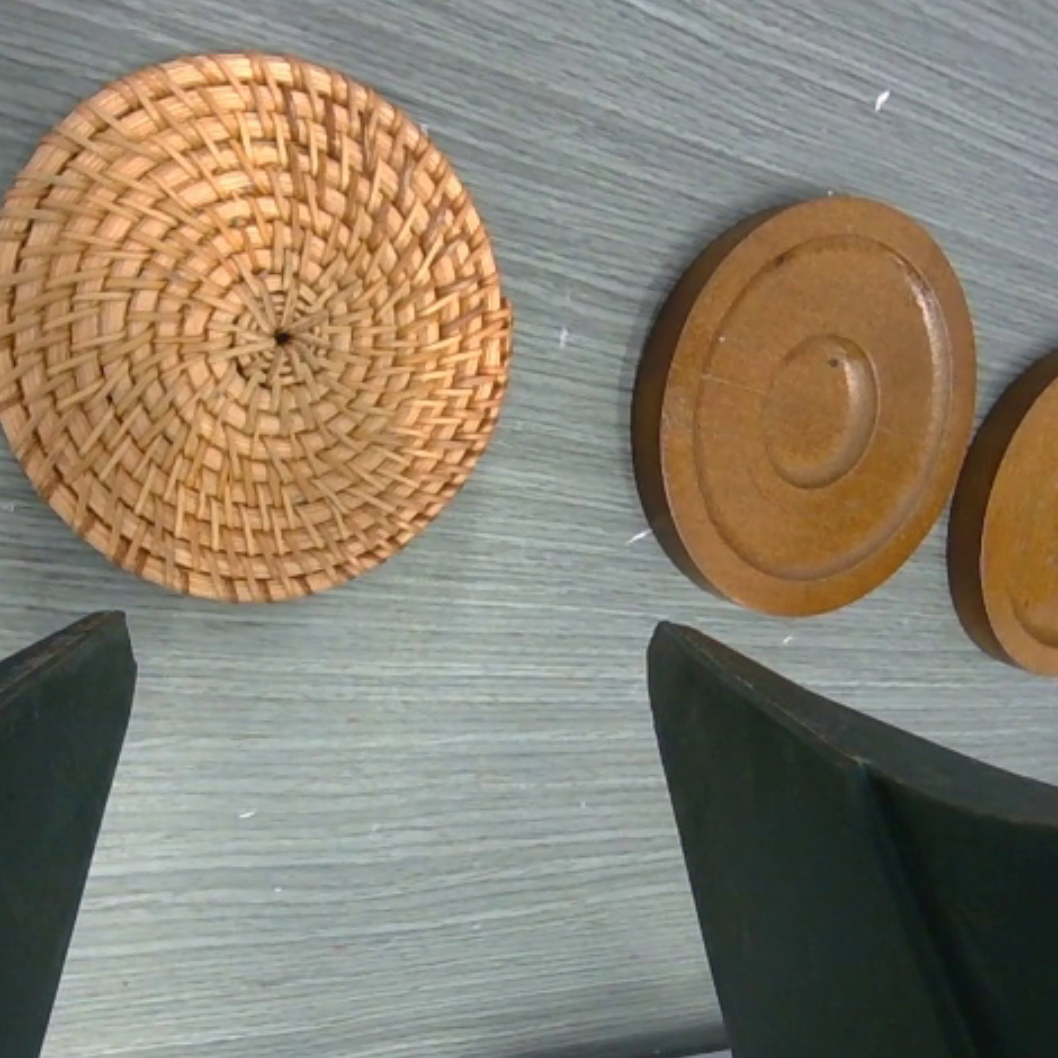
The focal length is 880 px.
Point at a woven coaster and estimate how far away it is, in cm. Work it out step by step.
Position in the image: (248, 316)
Endpoints: (119, 80), (364, 569)
Size in pixels = √((364 − 119)² + (569 − 80)²) = 547 px
True size ≈ 10.5 cm
Distance = focal length × true size / size in pixels = 880 × 10.5 / 547 = 16.9 cm
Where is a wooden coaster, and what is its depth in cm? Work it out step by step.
Position in the image: (802, 406)
Endpoints: (803, 205), (803, 613)
Size in pixels = 613 − 205 = 408 px
True size ≈ 10.4 cm
Distance = focal length × true size / size in pixels = 880 × 10.4 / 408 = 22.4 cm
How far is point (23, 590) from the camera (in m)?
0.172
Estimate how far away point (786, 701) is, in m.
0.104
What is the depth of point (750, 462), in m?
0.223
